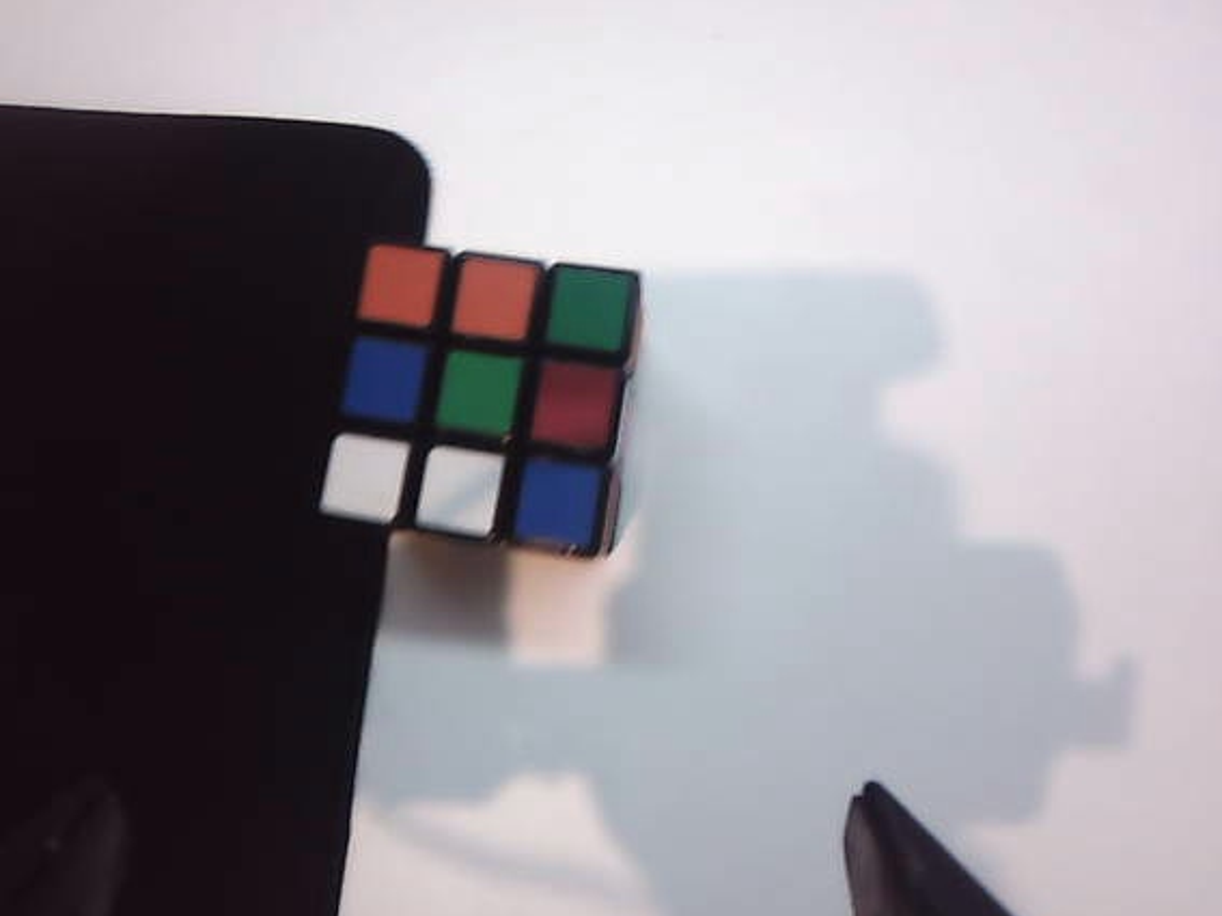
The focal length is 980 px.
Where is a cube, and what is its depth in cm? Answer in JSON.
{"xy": [490, 365], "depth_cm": 19.2}
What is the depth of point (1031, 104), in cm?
24.9
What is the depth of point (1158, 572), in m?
0.234
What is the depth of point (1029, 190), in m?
0.247
